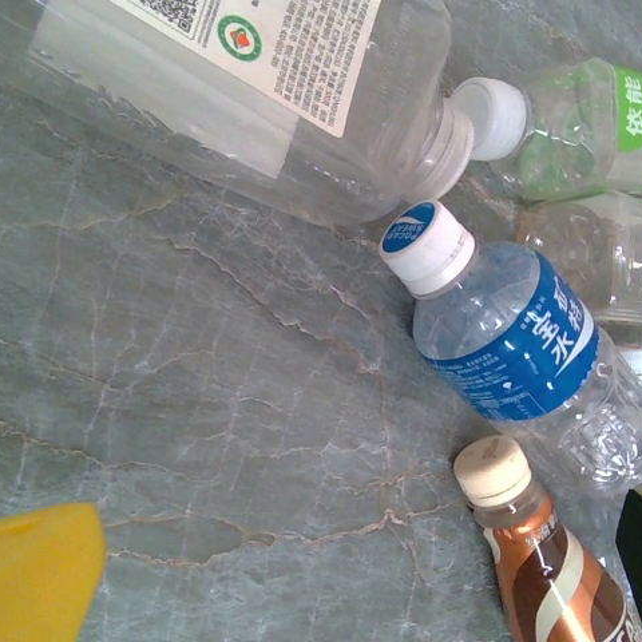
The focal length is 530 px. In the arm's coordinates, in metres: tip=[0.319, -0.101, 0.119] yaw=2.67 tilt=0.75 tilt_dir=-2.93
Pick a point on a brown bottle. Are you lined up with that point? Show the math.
Brown bottle: at (546, 567)
Spot straight below the gripper: (181, 423)
Gap right in the picture ~ 0.142 m
Gap up in the picture ~ -0.074 m
Picture right, in the arm's axes = (cos(yaw), sin(yaw)) = (cos(2.67), sin(2.67)) = (-0.891, 0.454)
Picture up, in the arm's axes = (-sin(yaw), cos(yaw)) = (-0.454, -0.891)
Move = gap right * picture right + gap up * picture up = 0.142 * (-0.891, 0.454) + (-0.074) * (-0.454, -0.891) = (-0.093, 0.130) m
New position = tip + move = (0.319, -0.101) + (-0.093, 0.130) = (0.226, 0.029) m
Length of the move = sqrt((-0.093)**2 + 0.130**2) = 0.160 m
Lined up (within 0.02 m)? 0.160 >= 0.02, so no
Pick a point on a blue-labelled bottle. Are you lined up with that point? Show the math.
Blue-labelled bottle: at (506, 327)
Spot straight below the gripper: (181, 423)
Gap right in the picture ~ 0.096 m
Gap up in the picture ~ 0.031 m
Picture right, in the arm's axes = (cos(yaw), sin(yaw)) = (cos(2.67), sin(2.67)) = (-0.891, 0.454)
Picture up, in the arm's axes = (-sin(yaw), cos(yaw)) = (-0.454, -0.891)
Move = gap right * picture right + gap up * picture up = 0.096 * (-0.891, 0.454) + 0.031 * (-0.454, -0.891) = (-0.100, 0.016) m
New position = tip + move = (0.319, -0.101) + (-0.100, 0.016) = (0.219, -0.085) m
Length of the move = sqrt((-0.100)**2 + 0.016**2) = 0.101 m
Lined up (within 0.02 m)? 0.101 >= 0.02, so no
